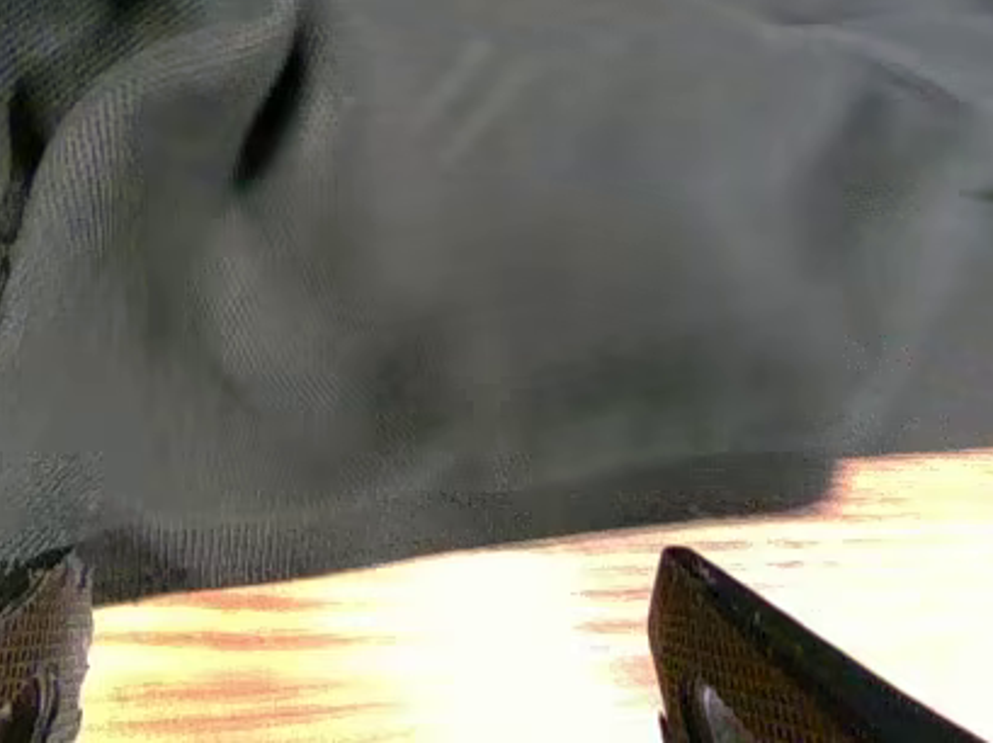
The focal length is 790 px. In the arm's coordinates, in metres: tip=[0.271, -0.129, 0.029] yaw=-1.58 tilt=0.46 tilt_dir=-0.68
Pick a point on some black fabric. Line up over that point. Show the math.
Black fabric: pixel (239, 224)
Going straight down, the gripper lands at: (301, 479)
Gap right in the image ~ -0.009 m
Gap up in the image ~ 0.044 m
Image right, in the arm's axes = (cos(yaw), sin(yaw)) = (cos(-1.58), sin(-1.58)) = (-0.009, -1.000)
Image up, in the arm's axes = (-sin(yaw), cos(yaw)) = (1.000, -0.009)
Move = gap right * image right + gap up * image up = -0.009 * (-0.009, -1.000) + 0.044 * (1.000, -0.009) = (0.044, 0.009) m
Target = tip + move = (0.271, -0.129) + (0.044, 0.009) = (0.315, -0.120) m
Length of the move = sqrt(0.044**2 + 0.009**2) = 0.045 m
Lined up to begin with (within 0.02 m)? 0.045 >= 0.02, so no
